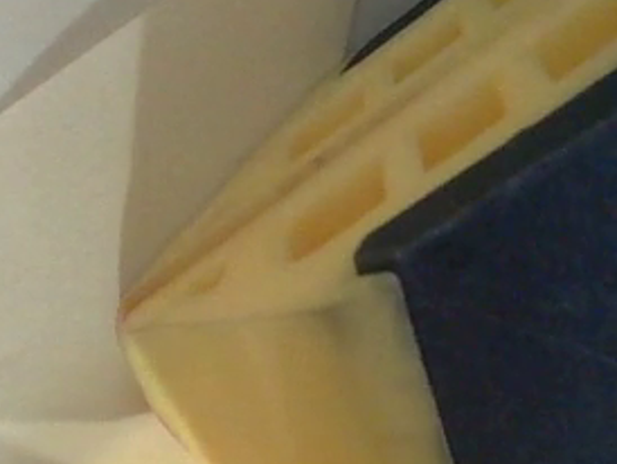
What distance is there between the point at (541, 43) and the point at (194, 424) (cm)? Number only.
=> 4.6
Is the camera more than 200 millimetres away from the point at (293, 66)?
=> nope
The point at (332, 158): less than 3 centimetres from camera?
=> nope
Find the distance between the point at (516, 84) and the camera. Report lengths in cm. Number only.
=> 6.3
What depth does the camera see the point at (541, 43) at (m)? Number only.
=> 0.067
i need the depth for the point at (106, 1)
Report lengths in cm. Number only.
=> 8.4
